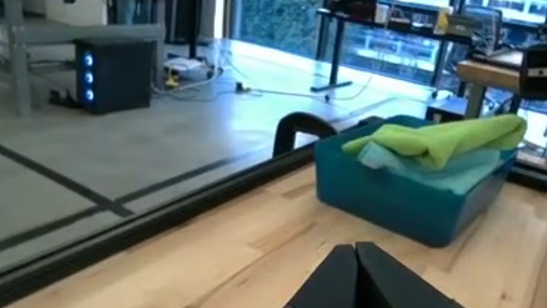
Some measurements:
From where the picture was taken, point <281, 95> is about 4.41 m away.
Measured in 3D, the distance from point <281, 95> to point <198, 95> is 0.74 m.
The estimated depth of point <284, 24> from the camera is 4.69 m.
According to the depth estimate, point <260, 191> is 0.57 m from the camera.
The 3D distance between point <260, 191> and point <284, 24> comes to 4.32 m.
